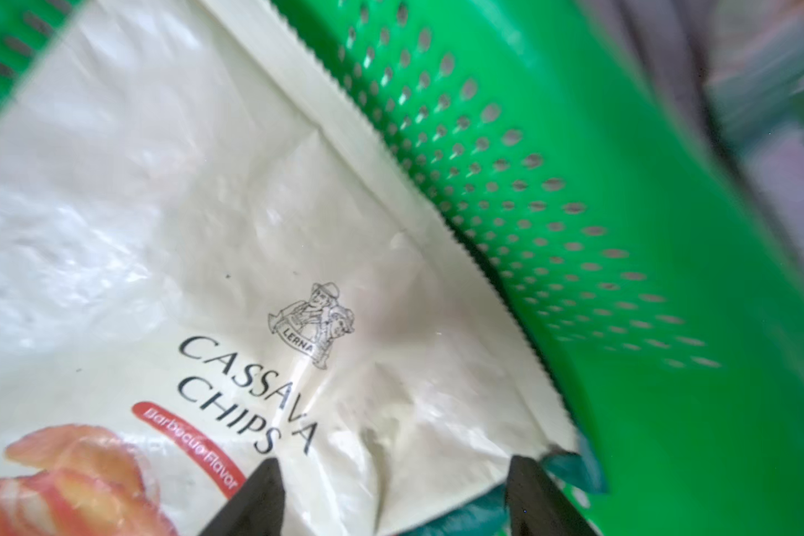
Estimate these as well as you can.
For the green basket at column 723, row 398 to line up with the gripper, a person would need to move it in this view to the left.
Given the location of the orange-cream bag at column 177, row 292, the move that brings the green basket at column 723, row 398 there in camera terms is 151 mm left, 25 mm up and 13 mm forward.
